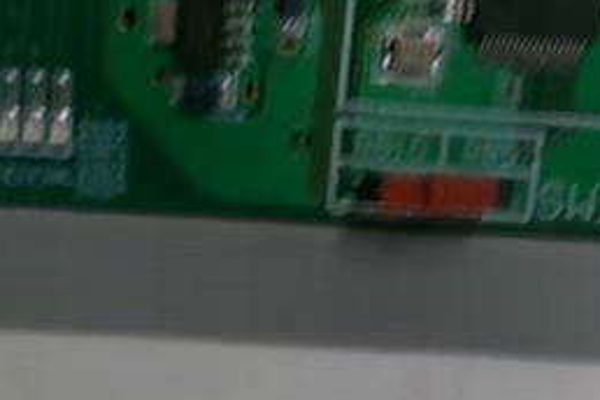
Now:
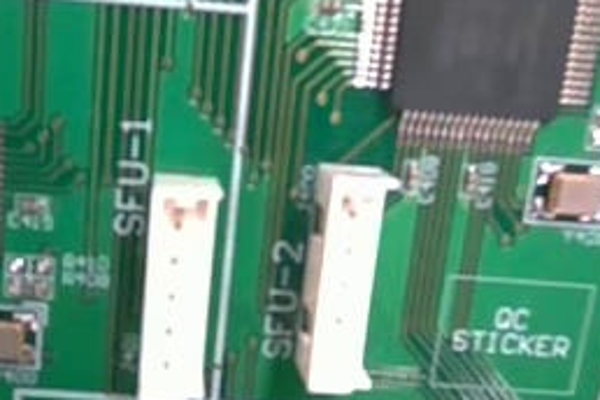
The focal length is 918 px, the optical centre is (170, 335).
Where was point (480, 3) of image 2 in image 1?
out of view
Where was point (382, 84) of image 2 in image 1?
out of view
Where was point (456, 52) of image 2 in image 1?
out of view
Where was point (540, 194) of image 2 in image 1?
out of view
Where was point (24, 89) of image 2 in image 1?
out of view
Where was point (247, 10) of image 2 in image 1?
out of view
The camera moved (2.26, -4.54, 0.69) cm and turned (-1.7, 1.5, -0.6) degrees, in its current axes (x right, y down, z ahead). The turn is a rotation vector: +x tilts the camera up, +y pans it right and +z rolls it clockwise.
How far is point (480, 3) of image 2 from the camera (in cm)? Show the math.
In image 1: out of view, so can't triangulate
Depth ≈ 4.9 cm
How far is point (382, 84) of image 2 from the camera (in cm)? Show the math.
In image 1: out of view, so can't triangulate
Depth ≈ 5.1 cm
